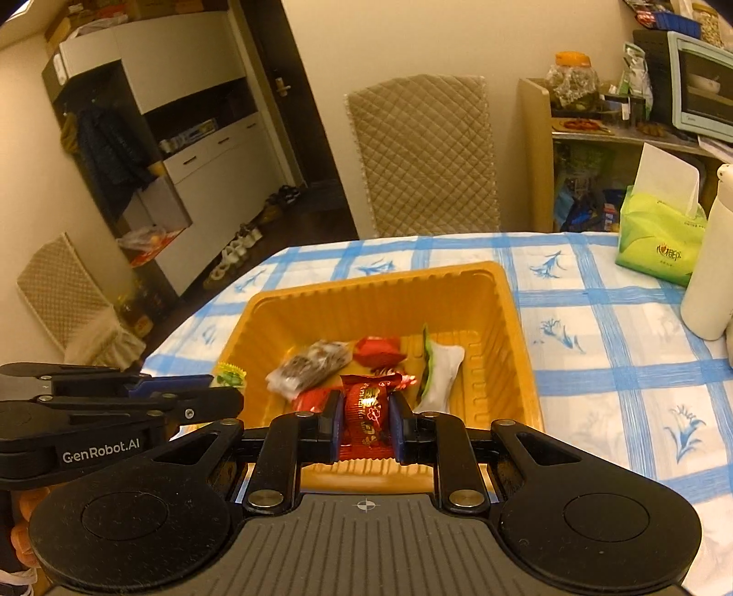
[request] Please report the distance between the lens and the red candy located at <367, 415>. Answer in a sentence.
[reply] In this image, the depth of the red candy located at <367, 415> is roughly 0.13 m.
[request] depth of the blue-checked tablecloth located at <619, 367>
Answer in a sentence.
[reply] The camera sees the blue-checked tablecloth located at <619, 367> at a depth of 0.26 m.
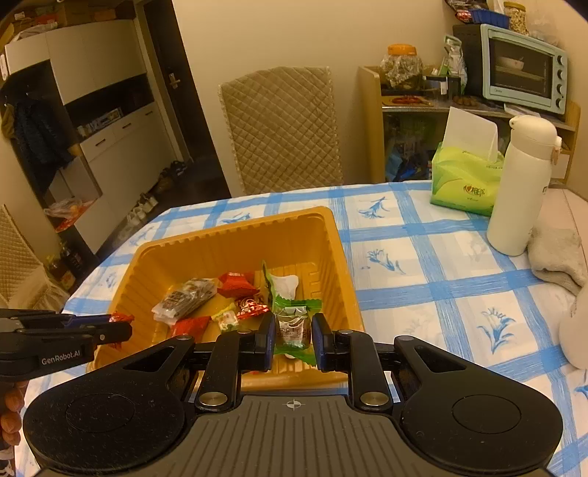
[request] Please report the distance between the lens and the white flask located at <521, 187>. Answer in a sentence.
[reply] In this image, the depth of the white flask located at <521, 187> is roughly 0.24 m.
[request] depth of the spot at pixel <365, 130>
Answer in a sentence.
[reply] The camera sees the spot at pixel <365, 130> at a depth of 1.09 m.
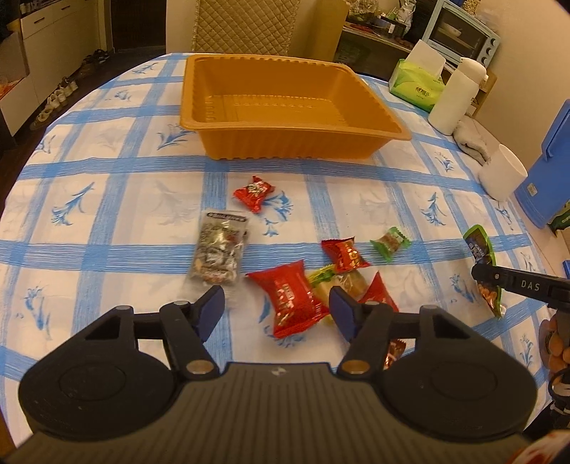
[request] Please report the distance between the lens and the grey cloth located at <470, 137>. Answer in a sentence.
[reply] In this image, the depth of the grey cloth located at <470, 137> is roughly 0.45 m.
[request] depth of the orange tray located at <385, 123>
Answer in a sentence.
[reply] The camera sees the orange tray located at <385, 123> at a depth of 0.33 m.
